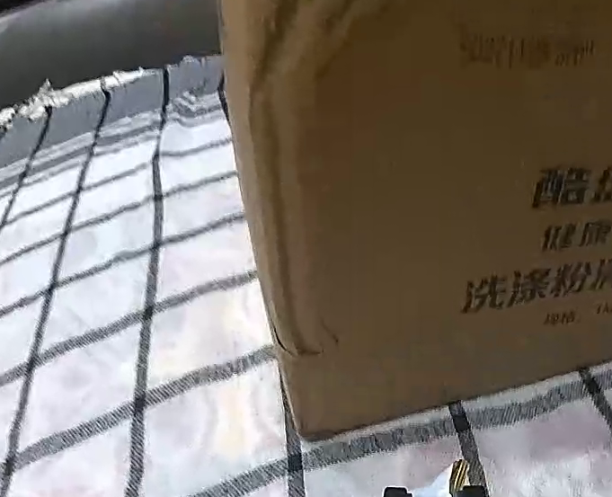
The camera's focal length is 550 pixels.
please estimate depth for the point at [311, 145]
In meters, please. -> 0.11m
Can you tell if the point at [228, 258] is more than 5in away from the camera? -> yes
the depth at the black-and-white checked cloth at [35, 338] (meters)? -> 0.24m
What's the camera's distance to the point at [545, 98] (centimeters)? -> 11cm
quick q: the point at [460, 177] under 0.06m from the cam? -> no
